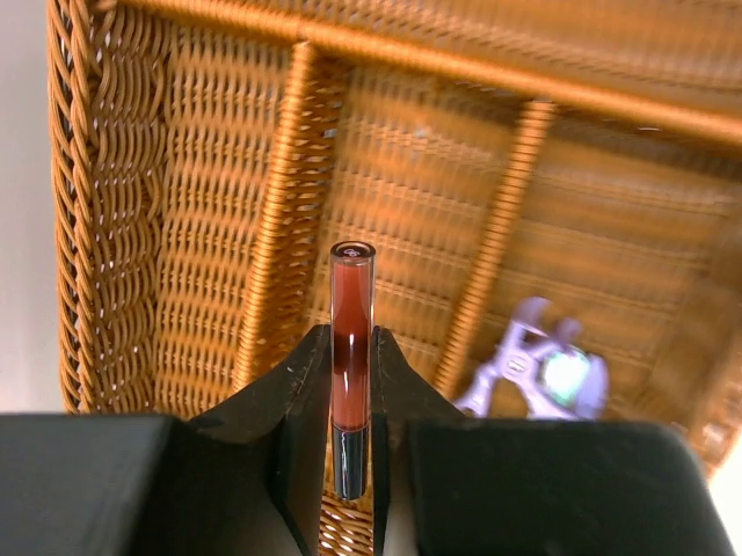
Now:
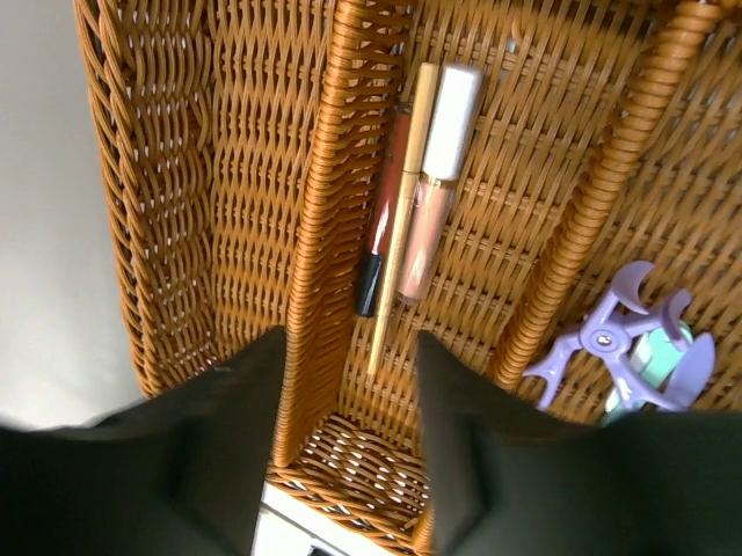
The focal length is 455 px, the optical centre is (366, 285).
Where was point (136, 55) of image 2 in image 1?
[100, 135]
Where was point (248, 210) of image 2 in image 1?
[194, 275]
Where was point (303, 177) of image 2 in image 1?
[248, 242]
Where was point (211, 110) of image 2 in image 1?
[162, 185]
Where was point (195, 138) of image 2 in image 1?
[146, 209]
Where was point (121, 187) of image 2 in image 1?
[73, 250]
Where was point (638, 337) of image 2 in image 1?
[544, 361]
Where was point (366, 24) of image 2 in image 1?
[306, 113]
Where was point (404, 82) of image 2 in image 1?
[335, 161]
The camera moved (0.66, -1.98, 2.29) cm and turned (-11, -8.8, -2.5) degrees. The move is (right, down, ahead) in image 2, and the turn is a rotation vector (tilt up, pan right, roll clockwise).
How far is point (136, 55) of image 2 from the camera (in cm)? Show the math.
Match in image 1: (100, 135)
Lens distortion: small
Without the rotation = (100, 135) rotated by (11, 8.8, 2.5) degrees = (177, 36)
Disparity in x = 177 − 136 = 41 px
Pixels from centre = 177 − 366 = -189 px
Depth = (focal length × move right − pixels from centre × move ahead) / disparity = (455 × 0.66 − (-189) × 2.29) / 41 = (300.3 − (-432.81)) / 41 = 733.11 / 41 = 17.9 cm
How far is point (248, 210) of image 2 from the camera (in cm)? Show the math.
Match in image 1: (194, 275)
Lens distortion: small
Without the rotation = (194, 275) rotated by (11, 8.8, 2.5) degrees = (270, 183)
Disparity in y = 183 − 210 = -27 px
Pixels from centre = 183 − 285 = -102 px
Depth = (focal length × move down − pixels from centre × move ahead) / disparity = (455 × (-1.98) − (-102) × 2.29) / (-27) = (-900.9 − (-233.58)) / (-27) = -667.32 / (-27) = 24.7 cm
